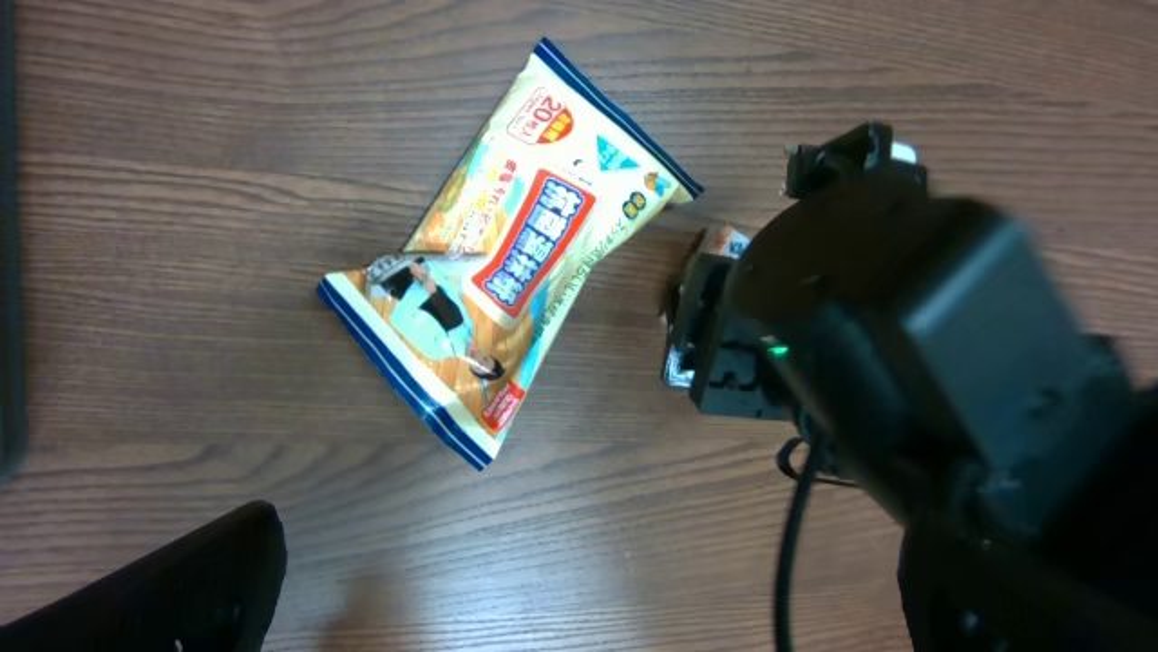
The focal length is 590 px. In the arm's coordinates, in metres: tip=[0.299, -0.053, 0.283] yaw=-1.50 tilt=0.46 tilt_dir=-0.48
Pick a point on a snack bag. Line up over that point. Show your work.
Snack bag: at (453, 308)
Going straight down, the gripper lands at: (470, 360)
Error right in the image ≈ -0.009 m
Error up in the image ≈ 0.028 m
Image right, in the arm's axes = (cos(yaw), sin(yaw)) = (cos(-1.50), sin(-1.50)) = (0.071, -0.997)
Image up, in the arm's axes = (-sin(yaw), cos(yaw)) = (0.997, 0.071)
Move = error right × image right + error up × image up = -0.009 × (0.071, -0.997) + 0.028 × (0.997, 0.071) = (0.027, 0.011) m
Goal = tip + move = (0.299, -0.053) + (0.027, 0.011) = (0.326, -0.042) m
Length of the move = √(0.027² + 0.011²) = 0.029 m
Lined up before moving (within 0.02 m)? 0.029 ≥ 0.02, so no
